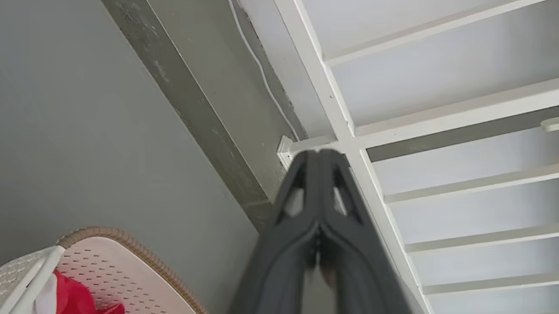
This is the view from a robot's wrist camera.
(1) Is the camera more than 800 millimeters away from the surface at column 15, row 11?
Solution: No.
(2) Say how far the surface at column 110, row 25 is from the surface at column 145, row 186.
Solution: About 266 millimeters.
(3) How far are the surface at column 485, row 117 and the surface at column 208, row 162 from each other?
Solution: About 553 millimeters.
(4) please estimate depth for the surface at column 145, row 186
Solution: About 674 millimeters.
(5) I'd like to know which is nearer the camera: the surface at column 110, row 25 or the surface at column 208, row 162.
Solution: The surface at column 110, row 25.
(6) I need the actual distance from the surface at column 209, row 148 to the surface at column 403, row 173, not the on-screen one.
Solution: About 617 millimeters.
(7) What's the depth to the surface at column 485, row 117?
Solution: About 796 millimeters.
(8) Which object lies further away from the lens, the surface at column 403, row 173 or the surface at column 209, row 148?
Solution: The surface at column 403, row 173.
